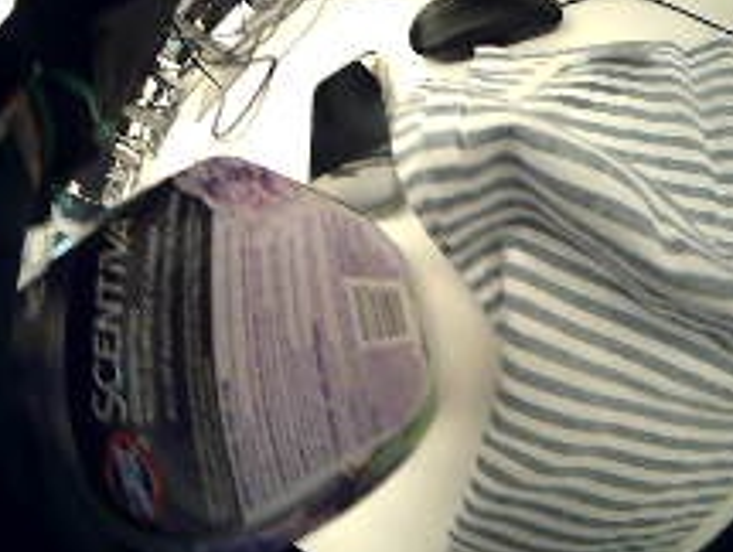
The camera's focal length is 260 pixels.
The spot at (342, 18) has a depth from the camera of 211 millimetres.
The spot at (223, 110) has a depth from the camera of 361 millimetres.
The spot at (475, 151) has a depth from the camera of 66 millimetres.
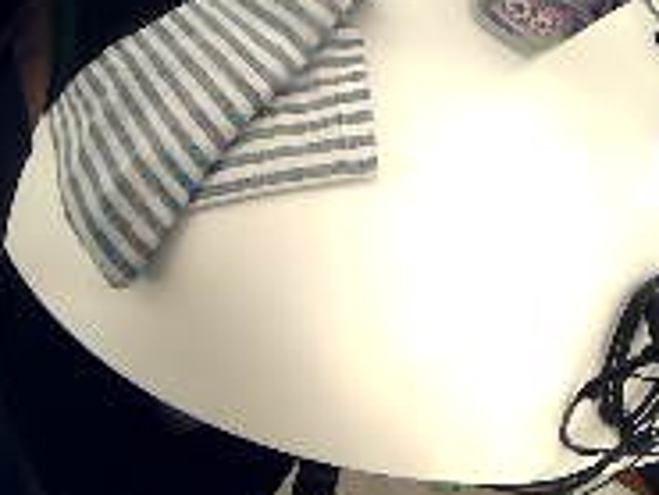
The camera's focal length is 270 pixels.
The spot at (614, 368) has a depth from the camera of 104 millimetres.
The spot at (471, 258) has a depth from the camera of 124 millimetres.
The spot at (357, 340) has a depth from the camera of 125 millimetres.
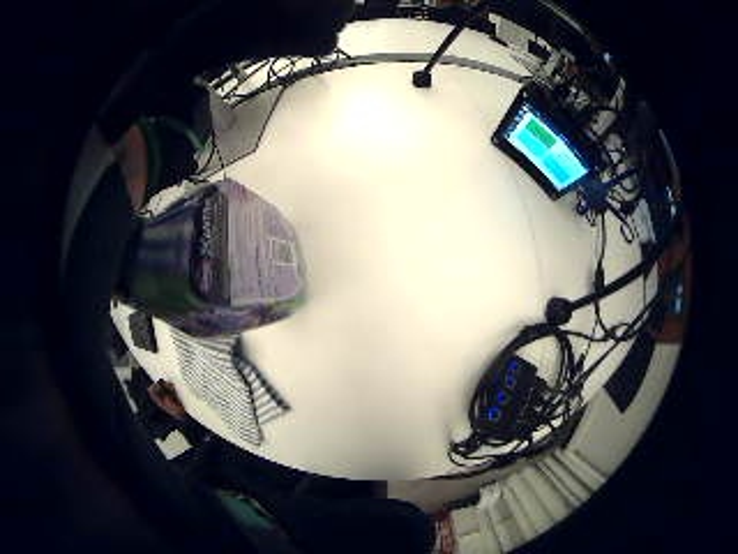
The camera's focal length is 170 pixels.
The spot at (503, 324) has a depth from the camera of 152 millimetres.
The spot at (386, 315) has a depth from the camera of 170 millimetres.
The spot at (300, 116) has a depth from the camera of 213 millimetres.
